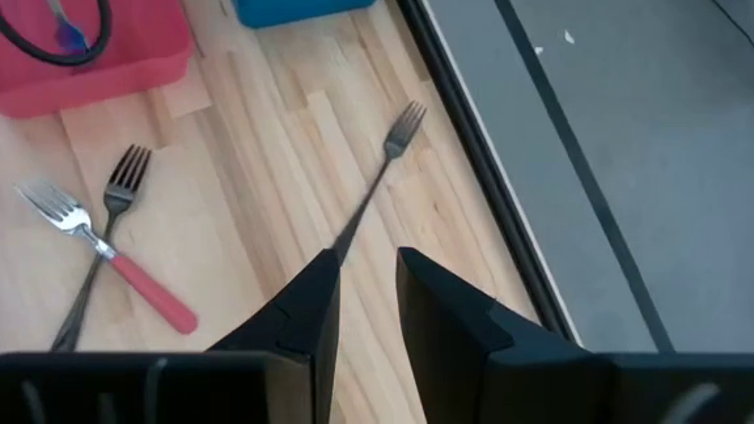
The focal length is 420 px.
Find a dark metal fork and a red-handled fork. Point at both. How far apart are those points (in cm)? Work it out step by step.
Dark metal fork: pixel (403, 130), depth: about 47.8 cm
Red-handled fork: pixel (56, 206), depth: about 37.6 cm
Difference in the image plane: about 33.8 cm
Depth difference = 47.8 - 37.6 = 10.2 cm
Total distance = sqrt(difference in the image plane^2 + depth difference^2) = sqrt(33.8^2 + 10.2^2) = 35.3 cm
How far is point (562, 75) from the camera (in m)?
1.642
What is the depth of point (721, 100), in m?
1.858
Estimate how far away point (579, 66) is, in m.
1.673
